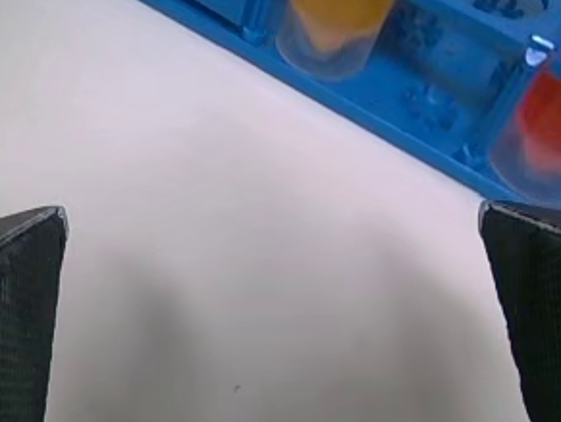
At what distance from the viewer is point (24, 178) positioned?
17.0cm

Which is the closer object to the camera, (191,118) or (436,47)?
(191,118)

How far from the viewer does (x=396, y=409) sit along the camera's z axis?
15.8 cm

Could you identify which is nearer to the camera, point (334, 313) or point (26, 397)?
point (26, 397)

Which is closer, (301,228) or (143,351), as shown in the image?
(143,351)

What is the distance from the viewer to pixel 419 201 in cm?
20.0

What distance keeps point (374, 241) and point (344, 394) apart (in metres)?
0.043

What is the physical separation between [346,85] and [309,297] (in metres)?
0.071

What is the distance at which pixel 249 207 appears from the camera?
0.600ft

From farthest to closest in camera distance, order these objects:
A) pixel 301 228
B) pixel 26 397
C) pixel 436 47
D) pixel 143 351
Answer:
pixel 436 47, pixel 301 228, pixel 143 351, pixel 26 397

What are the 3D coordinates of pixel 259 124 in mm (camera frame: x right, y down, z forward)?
(-6, -23, 202)

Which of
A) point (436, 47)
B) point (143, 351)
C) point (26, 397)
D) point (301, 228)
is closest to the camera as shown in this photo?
point (26, 397)

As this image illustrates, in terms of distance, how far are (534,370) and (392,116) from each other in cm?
12.7

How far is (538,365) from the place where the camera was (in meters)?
0.091

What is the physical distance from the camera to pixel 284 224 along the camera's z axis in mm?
183

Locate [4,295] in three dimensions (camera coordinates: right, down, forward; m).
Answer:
(-0.028, 0.009, 0.076)

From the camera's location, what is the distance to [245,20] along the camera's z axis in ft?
0.691

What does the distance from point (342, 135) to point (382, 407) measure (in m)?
0.079

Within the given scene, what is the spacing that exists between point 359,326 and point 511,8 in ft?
0.316

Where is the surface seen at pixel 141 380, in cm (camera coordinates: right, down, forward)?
(-2.7, 3.3, 14.7)

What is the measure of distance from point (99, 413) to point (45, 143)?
7.0 centimetres

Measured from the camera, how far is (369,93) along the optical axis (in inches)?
8.53

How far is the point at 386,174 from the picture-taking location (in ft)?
0.666
